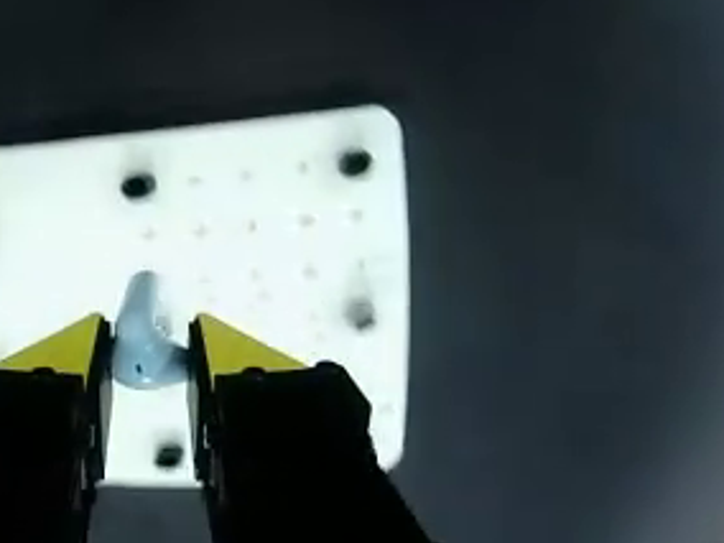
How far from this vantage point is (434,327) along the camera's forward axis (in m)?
0.23

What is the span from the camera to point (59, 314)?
0.20 m

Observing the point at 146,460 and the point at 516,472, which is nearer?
the point at 146,460

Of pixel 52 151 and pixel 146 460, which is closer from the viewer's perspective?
pixel 52 151

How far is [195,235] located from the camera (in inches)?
7.79

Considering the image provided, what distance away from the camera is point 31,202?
0.18m

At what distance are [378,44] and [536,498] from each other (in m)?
0.25

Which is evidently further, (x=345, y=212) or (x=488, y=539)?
(x=488, y=539)

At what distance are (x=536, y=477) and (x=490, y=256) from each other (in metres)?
0.13

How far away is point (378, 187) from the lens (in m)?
0.21

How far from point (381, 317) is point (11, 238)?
0.503 feet

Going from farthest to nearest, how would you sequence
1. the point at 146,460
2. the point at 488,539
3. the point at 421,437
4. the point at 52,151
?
the point at 488,539
the point at 421,437
the point at 146,460
the point at 52,151

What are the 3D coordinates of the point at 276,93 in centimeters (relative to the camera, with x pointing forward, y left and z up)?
(19.5, 3.1, 6.7)

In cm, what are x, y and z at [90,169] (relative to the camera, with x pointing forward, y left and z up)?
(18.4, 10.2, 3.7)

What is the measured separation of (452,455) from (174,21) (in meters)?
0.23

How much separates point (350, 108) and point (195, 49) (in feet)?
0.21

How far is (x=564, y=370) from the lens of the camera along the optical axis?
254mm

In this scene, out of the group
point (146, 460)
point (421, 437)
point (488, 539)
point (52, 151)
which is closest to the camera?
point (52, 151)

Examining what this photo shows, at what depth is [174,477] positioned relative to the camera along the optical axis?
8.84 inches

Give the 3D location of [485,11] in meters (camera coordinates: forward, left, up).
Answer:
(0.204, -0.058, 0.101)

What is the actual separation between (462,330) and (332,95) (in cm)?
11.4

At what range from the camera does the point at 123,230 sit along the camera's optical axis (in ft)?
0.63

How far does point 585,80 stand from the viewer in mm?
220
